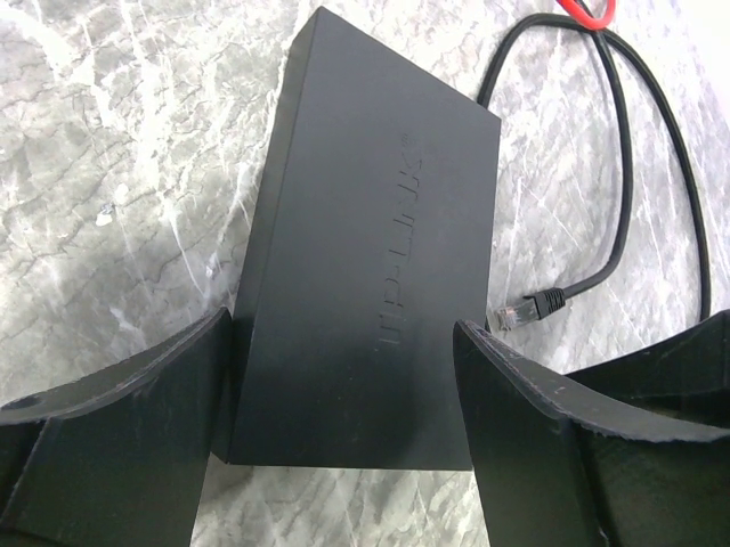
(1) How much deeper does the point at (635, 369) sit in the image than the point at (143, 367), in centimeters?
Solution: 4cm
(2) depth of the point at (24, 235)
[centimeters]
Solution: 13cm
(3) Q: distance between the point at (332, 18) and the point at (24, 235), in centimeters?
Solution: 12cm
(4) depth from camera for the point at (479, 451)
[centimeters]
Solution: 12cm
